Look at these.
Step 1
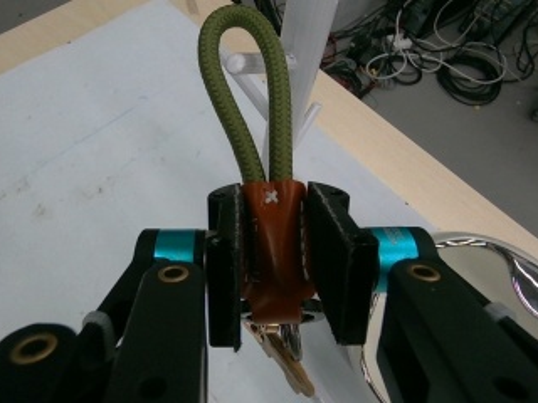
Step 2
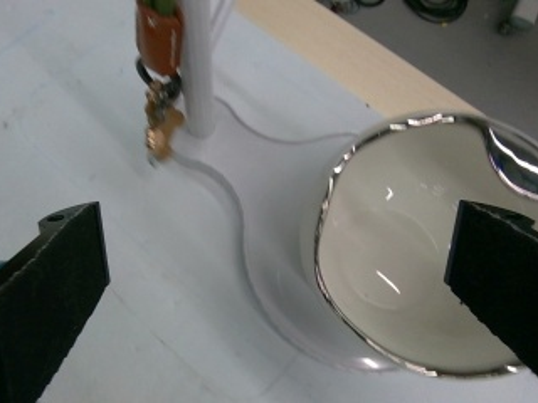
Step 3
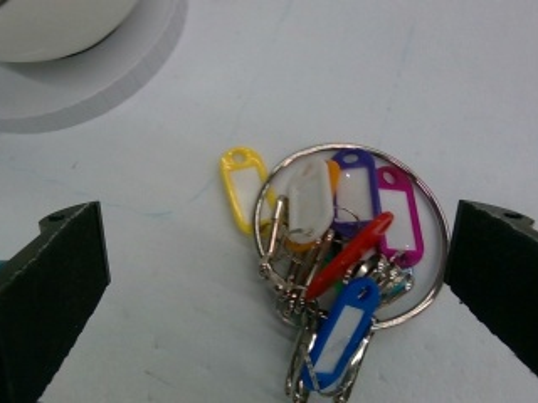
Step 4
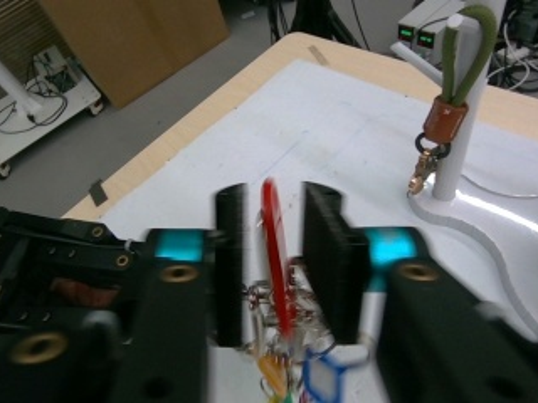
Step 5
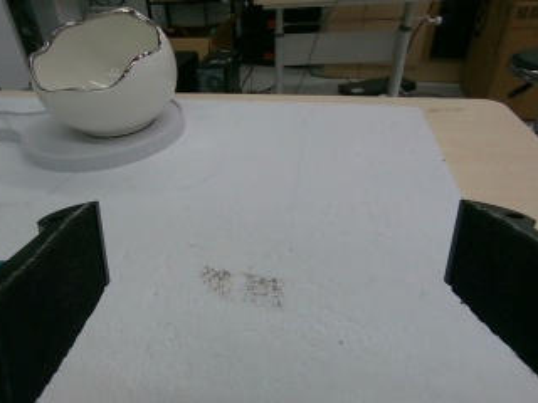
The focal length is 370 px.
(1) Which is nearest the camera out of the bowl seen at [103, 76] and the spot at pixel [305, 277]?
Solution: The spot at pixel [305, 277] sits closer.
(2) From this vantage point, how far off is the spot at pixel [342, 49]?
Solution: The camera is 1.830 m from the spot at pixel [342, 49].
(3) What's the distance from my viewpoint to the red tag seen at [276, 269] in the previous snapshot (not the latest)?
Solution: The camera is 0.121 m from the red tag seen at [276, 269] in the previous snapshot (not the latest).
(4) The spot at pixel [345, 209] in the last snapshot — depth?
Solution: I'd say 0.275 m.
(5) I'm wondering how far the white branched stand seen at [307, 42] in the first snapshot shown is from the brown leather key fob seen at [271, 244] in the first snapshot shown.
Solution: Around 0.099 m, point to point.
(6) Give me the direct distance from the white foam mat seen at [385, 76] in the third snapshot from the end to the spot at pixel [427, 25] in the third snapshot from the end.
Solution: approx 0.042 m
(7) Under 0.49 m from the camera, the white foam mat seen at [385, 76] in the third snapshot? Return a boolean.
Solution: True
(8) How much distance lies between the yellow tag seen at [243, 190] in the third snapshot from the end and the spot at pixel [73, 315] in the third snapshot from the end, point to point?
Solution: The distance is about 0.115 m.
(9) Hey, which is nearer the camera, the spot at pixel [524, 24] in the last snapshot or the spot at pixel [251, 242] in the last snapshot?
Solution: It looks like the spot at pixel [251, 242] in the last snapshot is nearer.
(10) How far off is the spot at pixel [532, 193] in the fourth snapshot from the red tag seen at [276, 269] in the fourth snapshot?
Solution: Around 0.336 m, point to point.
